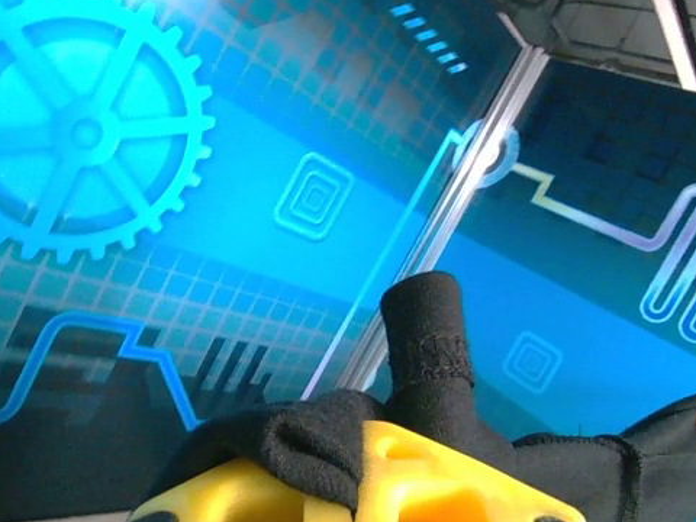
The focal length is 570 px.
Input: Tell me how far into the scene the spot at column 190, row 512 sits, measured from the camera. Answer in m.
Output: About 0.064m.
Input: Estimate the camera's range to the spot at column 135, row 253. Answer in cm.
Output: About 66.6cm.
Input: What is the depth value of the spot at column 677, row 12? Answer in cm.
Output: About 263.5cm.
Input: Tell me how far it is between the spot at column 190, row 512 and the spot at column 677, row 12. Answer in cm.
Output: About 325.8cm.
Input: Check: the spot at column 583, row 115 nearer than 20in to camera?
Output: No.
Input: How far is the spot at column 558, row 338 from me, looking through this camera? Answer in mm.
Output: About 843mm.
